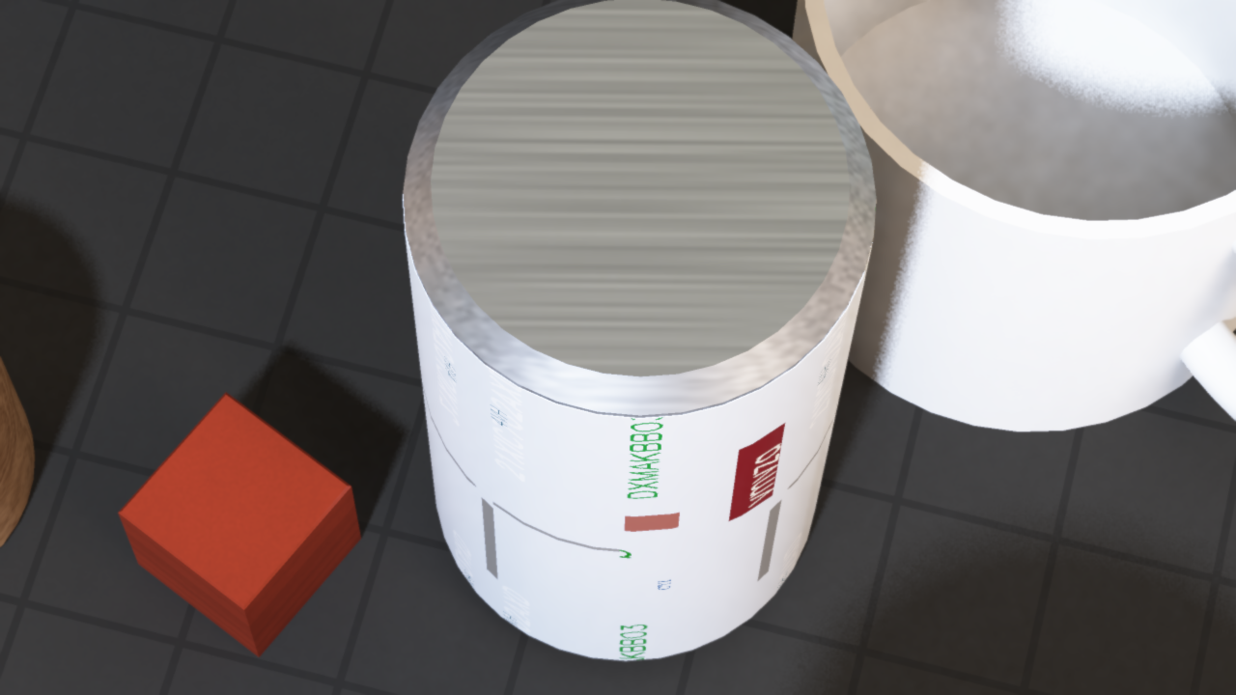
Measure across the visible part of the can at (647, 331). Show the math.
Physical size ~ 6.2 cm
Edge pixels: (416, 331), (853, 331)
Size in pixels = 853 - 416 = 437 px
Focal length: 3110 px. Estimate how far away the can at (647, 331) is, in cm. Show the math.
Depth = focal length * physical size / size in pixels = 3110 * 6.2 / 437 = 44.1 cm
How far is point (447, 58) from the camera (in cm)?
57.5
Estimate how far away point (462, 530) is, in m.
0.508
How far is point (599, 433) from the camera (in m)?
0.429
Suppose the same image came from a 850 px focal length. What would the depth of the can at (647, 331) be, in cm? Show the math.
Depth = focal length * physical size / size in pixels = 850 * 6.2 / 437 = 12.1 cm
